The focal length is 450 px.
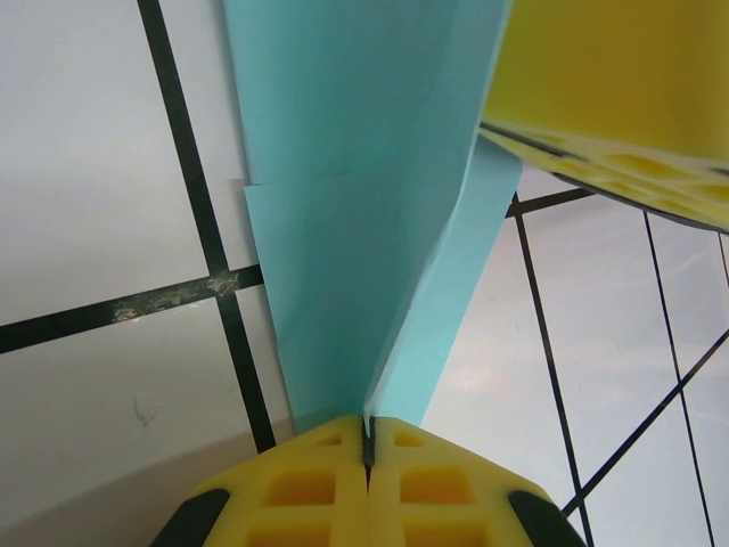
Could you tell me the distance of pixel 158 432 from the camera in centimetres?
7.7

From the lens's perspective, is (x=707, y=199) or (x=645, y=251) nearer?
(x=707, y=199)

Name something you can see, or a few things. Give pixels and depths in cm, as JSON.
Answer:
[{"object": "paper plane", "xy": [365, 228], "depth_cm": 10.0}]

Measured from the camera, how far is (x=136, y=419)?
7.5cm

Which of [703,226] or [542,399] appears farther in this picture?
[542,399]

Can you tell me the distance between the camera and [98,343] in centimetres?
7.3

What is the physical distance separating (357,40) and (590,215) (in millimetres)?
125

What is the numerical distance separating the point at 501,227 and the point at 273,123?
7.9cm

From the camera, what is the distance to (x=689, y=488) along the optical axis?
208 millimetres

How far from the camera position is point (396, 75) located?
9.1 cm

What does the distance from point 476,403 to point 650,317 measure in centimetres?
12.4

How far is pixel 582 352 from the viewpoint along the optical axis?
162mm

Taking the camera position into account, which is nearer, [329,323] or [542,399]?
[329,323]

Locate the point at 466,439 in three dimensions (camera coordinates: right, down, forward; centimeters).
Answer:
(2.8, 4.4, 12.2)

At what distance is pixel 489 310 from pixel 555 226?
4.9 cm

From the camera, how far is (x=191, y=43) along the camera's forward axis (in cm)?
8.7

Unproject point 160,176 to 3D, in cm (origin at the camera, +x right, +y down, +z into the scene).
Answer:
(-3.7, -1.8, 8.1)

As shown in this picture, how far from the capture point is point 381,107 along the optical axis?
3.71 inches
